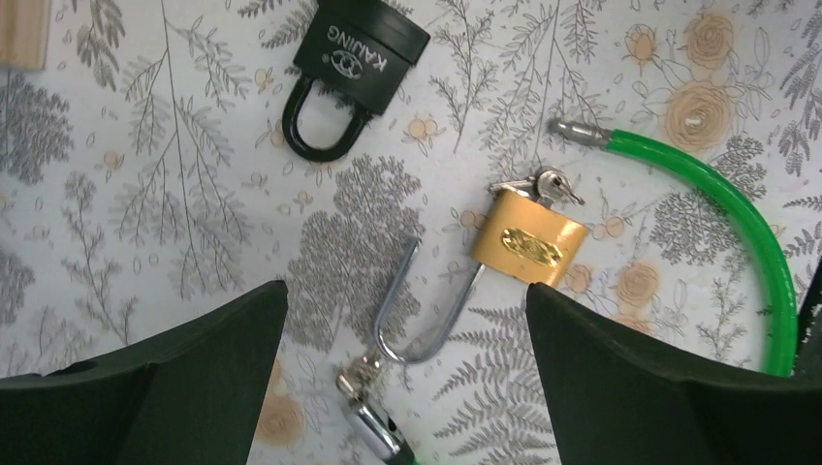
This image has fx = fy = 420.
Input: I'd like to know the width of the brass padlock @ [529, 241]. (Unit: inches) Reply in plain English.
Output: About 2.2 inches.
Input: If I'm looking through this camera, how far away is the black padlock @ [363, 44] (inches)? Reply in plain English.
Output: Approximately 8.0 inches.
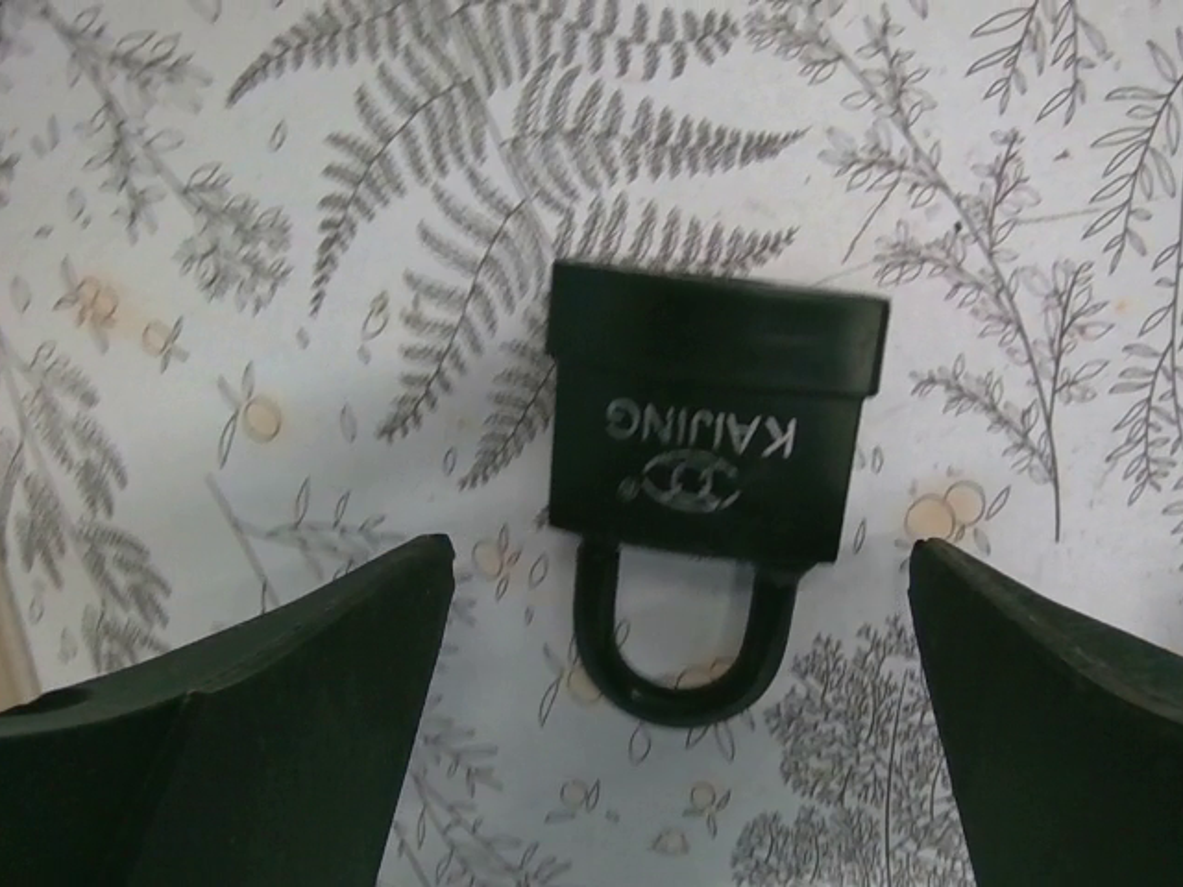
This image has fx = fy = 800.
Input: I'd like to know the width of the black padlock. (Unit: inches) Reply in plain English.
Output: About 2.0 inches.
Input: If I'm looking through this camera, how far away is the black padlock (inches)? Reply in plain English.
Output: Approximately 5.1 inches.
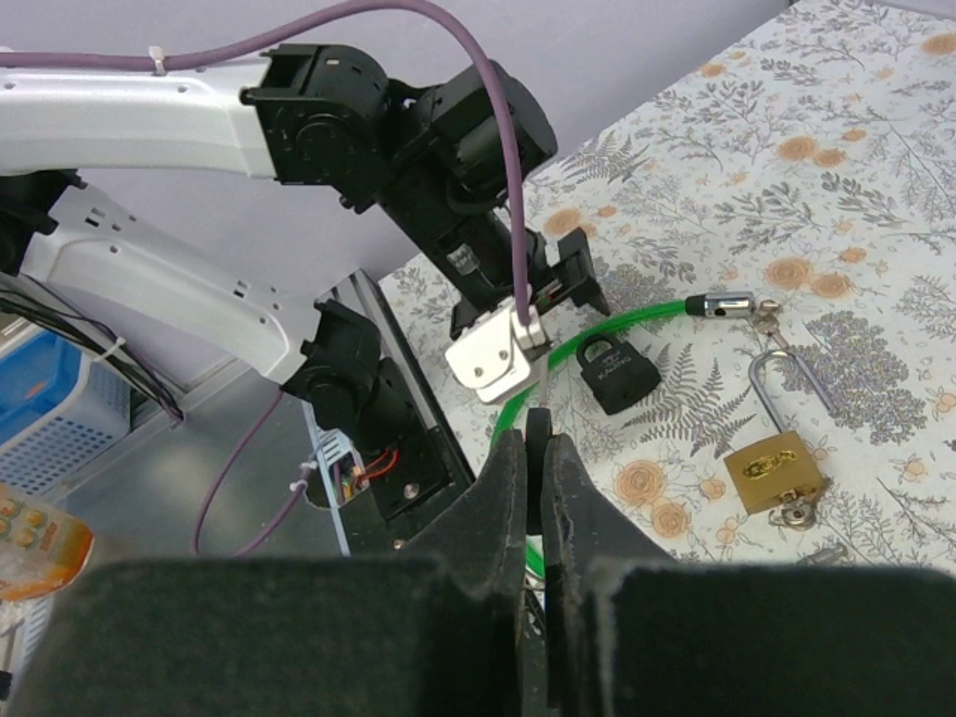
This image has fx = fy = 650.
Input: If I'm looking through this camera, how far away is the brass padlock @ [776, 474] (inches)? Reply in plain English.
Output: Approximately 17.8 inches.
